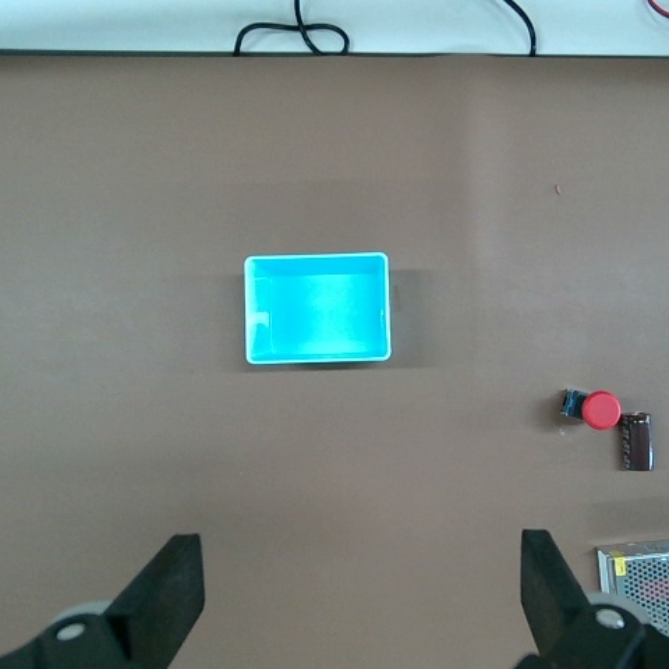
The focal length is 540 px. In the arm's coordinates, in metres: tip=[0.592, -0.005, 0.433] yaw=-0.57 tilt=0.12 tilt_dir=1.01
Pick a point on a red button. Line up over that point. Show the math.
Red button: pixel (600, 410)
Going straight down, the gripper lands at: (391, 409)
Offset right in the image ≈ 0.206 m
Offset up in the image ≈ 0.003 m
Image right, in the arm's axes = (cos(yaw), sin(yaw)) = (cos(-0.57), sin(-0.57)) = (0.842, -0.540)
Image up, in the arm's axes = (-sin(yaw), cos(yaw)) = (0.540, 0.842)
Move = offset right × image right + offset up × image up = 0.206 × (0.842, -0.540) + 0.003 × (0.540, 0.842) = (0.175, -0.109) m
Goal = tip + move = (0.592, -0.005) + (0.175, -0.109) = (0.767, -0.114) m
Distance to move = √(0.175² + (-0.109)²) = 0.206 m
Lined up to begin with (within 0.02 m)? 0.206 ≥ 0.02, so no
